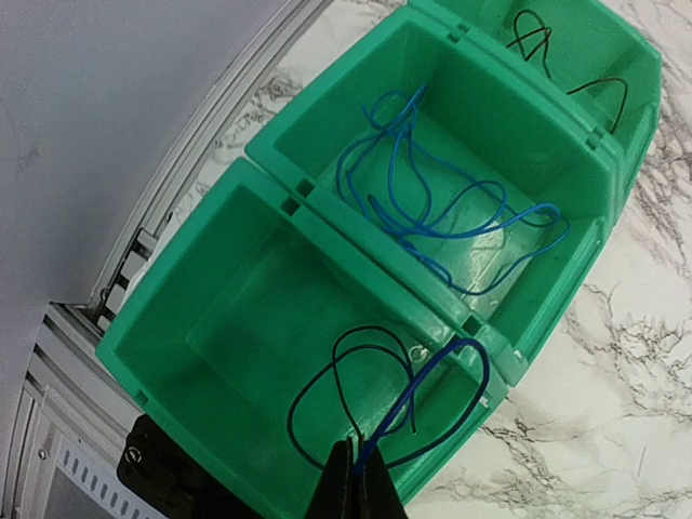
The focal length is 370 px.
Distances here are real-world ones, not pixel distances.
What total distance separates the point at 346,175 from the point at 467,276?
0.324ft

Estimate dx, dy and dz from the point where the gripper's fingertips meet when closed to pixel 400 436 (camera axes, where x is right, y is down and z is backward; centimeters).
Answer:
(2.8, 5.1, -11.3)

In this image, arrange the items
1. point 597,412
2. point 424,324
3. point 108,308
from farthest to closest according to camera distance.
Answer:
point 108,308 > point 597,412 > point 424,324

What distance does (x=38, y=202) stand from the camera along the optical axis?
179 mm

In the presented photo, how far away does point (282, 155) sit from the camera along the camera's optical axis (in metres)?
0.15

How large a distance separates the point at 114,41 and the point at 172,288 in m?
0.17

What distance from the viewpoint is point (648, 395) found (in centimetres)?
21.1

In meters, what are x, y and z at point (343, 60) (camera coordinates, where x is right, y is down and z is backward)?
(-0.005, -0.100, -0.158)

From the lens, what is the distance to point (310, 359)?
21.9cm

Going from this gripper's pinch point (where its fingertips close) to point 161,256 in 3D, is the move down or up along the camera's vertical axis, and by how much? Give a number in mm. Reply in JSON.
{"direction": "up", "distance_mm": 58}

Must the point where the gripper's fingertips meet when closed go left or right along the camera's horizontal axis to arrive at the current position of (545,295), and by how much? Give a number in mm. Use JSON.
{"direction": "right", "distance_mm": 103}

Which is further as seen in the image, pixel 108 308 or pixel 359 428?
pixel 108 308

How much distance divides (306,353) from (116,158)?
204mm

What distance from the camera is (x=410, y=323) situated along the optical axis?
14.4 cm

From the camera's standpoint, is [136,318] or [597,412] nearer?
[136,318]

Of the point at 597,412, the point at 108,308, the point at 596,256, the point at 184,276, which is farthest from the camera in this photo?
the point at 108,308

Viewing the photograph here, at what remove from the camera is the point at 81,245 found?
236 millimetres

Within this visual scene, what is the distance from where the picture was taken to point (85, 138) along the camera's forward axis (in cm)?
19.4

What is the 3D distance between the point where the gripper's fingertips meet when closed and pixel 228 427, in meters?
0.11

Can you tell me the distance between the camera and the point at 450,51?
162mm

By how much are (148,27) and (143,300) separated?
0.617 feet

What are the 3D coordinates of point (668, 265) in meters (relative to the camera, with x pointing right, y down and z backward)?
(0.259, -0.001, -0.222)

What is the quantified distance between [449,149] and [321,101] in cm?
10.5

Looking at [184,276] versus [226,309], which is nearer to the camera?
[184,276]

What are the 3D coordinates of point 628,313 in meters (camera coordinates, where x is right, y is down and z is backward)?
(0.207, 0.035, -0.219)

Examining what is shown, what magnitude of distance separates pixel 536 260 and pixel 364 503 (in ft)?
0.64

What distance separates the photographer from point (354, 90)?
174 millimetres
